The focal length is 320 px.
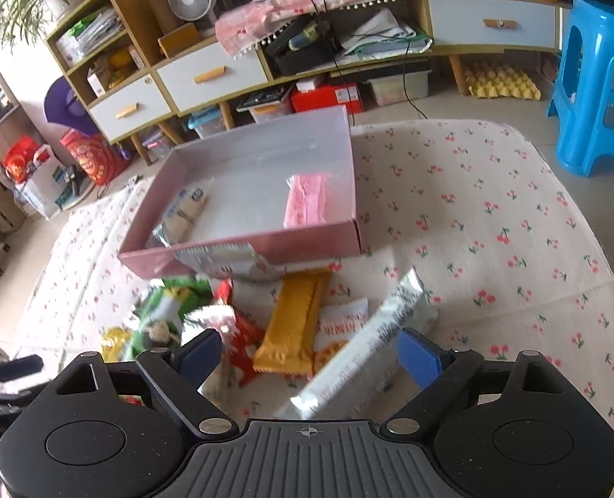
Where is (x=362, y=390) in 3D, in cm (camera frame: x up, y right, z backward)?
(-8.7, 3.4, -18.2)

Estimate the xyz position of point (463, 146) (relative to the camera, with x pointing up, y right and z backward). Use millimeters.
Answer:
(119, 179, -324)

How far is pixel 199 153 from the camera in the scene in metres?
0.42

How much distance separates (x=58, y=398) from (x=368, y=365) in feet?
0.54

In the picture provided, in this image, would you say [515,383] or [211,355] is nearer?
[515,383]

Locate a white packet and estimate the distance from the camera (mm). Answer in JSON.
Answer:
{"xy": [365, 354], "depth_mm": 181}

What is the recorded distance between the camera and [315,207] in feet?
0.93

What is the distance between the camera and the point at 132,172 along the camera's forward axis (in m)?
1.30

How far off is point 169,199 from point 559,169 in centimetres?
90.6

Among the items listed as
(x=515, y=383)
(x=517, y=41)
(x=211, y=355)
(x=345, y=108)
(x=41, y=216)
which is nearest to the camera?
(x=515, y=383)

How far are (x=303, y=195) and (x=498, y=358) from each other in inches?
8.61

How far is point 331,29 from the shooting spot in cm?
86.3

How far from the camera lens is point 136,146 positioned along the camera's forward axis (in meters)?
1.19

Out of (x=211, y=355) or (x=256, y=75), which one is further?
(x=256, y=75)

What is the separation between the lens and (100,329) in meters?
0.30

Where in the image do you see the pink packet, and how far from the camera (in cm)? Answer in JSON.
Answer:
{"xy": [305, 200], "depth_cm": 29.3}

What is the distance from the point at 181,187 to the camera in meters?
0.42

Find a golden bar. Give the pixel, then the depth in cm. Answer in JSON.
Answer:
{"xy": [295, 324], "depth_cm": 21.9}

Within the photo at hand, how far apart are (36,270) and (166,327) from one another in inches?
61.48

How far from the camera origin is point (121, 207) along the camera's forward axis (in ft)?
1.49
